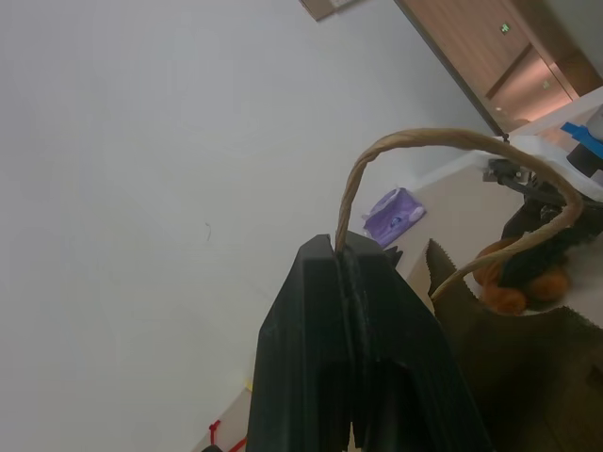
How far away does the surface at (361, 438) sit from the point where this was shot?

The photo places the surface at (361, 438) at a depth of 2.6 inches.

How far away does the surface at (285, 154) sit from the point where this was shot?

The photo places the surface at (285, 154) at a depth of 32.3 inches.

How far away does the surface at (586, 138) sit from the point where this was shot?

The photo places the surface at (586, 138) at a depth of 11.7 inches.

